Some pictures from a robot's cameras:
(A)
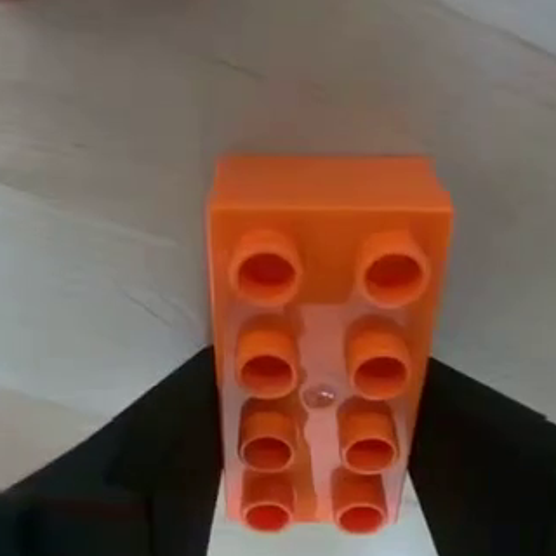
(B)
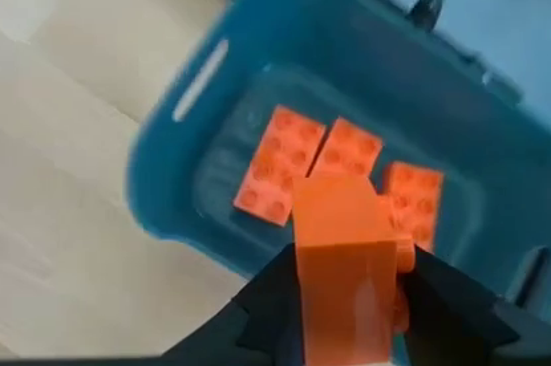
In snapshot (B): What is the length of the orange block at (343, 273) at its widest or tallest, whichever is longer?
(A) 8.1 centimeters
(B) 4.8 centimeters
B
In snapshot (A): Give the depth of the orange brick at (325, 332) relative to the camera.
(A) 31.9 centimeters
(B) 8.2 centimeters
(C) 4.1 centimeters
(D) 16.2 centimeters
B
